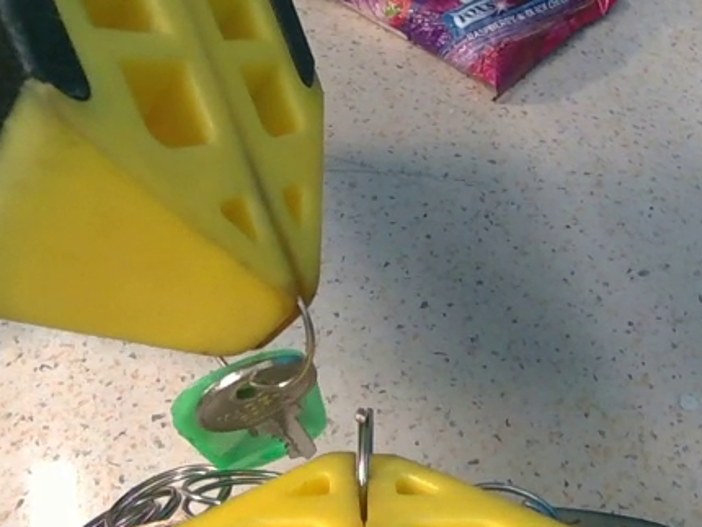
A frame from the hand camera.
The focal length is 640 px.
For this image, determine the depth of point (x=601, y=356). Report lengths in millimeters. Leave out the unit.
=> 275
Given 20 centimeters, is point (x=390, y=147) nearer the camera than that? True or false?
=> false
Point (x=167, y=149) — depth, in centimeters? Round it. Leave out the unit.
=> 7
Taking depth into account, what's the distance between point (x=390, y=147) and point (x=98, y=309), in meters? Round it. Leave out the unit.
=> 0.29
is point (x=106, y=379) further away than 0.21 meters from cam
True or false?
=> true
